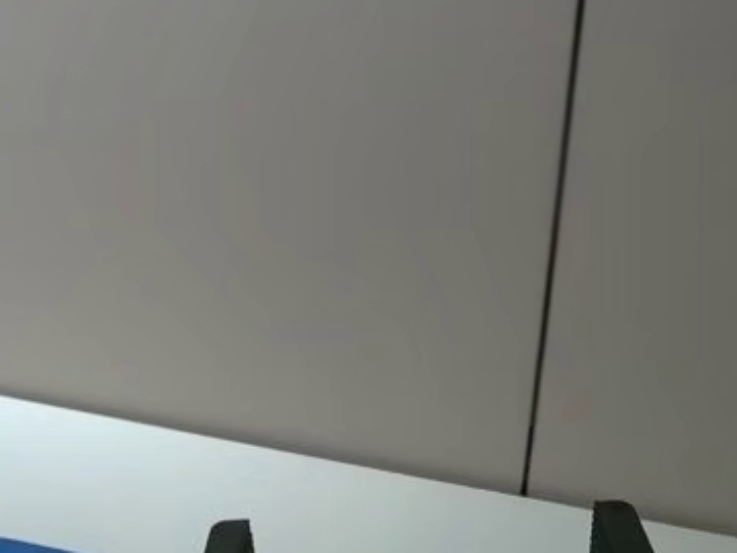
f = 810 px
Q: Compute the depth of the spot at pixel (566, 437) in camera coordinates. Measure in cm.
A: 54.9
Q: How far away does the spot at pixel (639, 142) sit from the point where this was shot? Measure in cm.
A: 47.7
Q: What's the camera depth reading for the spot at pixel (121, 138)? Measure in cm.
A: 59.0
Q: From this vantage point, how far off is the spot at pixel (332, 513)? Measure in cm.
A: 54.2
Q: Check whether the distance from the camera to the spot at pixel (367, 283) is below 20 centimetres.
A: Nope
